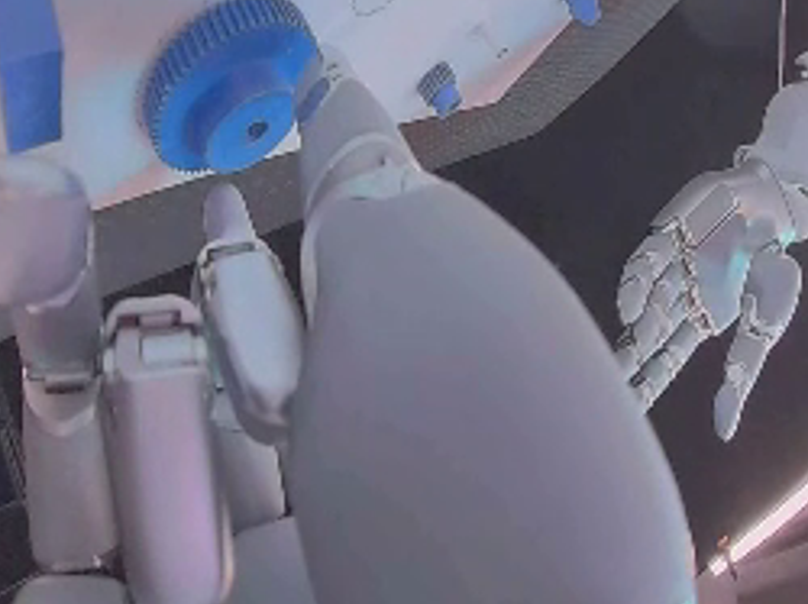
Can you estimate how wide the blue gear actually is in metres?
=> Best guess: 0.05m.
